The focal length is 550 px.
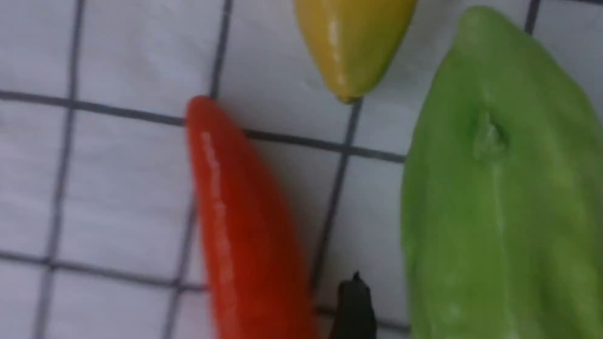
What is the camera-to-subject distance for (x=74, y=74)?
154 mm

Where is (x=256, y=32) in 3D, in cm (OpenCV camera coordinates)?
(-1.2, -3.7, 15.3)

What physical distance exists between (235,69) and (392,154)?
4.9 cm

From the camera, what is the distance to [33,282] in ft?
0.527

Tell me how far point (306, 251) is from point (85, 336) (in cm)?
7.1

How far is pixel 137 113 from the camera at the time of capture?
0.509 feet

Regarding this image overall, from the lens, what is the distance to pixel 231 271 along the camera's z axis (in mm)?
139

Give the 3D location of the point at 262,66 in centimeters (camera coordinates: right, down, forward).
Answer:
(-1.1, -2.8, 15.3)

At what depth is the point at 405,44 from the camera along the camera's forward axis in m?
0.151

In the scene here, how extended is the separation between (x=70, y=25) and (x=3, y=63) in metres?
0.022

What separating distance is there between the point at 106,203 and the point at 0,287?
4.1 centimetres

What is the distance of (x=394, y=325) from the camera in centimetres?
16.2

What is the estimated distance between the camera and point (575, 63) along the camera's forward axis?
152 millimetres

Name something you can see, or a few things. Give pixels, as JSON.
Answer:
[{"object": "green ridged gourd", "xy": [516, 217]}]

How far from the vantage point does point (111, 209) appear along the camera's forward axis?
0.158 m
